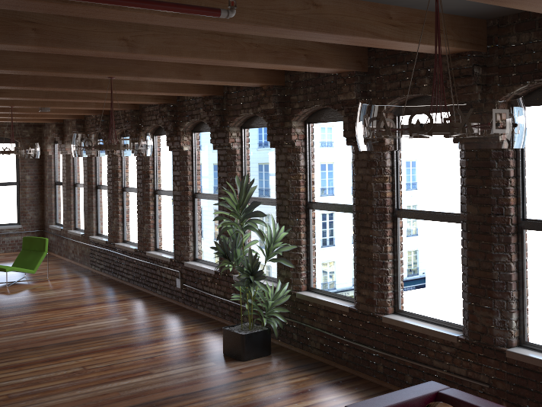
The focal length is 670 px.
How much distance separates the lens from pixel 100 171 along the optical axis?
14.0 m

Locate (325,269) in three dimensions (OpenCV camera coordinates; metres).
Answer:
(0.63, 0.75, 7.80)

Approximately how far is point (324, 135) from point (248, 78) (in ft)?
3.56

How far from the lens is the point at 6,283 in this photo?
40.5 feet

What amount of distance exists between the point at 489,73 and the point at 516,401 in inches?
105

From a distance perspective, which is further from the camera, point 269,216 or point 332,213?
point 269,216

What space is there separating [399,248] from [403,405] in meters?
2.27

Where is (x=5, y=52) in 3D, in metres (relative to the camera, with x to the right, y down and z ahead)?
(-2.45, -1.39, 6.17)

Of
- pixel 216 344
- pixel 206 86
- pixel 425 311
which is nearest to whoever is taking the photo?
pixel 425 311

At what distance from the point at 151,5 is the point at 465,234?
3.70 m

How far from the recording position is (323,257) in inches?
308

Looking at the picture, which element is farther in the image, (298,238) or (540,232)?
(298,238)

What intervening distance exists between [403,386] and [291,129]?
3.07 m

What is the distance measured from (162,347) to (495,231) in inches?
176

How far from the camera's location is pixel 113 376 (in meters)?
7.30

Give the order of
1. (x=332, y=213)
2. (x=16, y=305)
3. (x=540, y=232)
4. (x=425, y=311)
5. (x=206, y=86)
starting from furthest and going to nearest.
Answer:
(x=16, y=305), (x=206, y=86), (x=332, y=213), (x=425, y=311), (x=540, y=232)

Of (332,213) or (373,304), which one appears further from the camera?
(332,213)

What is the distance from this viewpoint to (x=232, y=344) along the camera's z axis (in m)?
7.81

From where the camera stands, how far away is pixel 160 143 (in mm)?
11481

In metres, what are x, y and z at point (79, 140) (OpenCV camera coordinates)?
(-1.87, -0.62, 6.61)

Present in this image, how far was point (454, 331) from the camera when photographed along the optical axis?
6162 millimetres

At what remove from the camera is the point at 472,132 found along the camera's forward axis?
2.85 m

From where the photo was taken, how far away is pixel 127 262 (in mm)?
12412
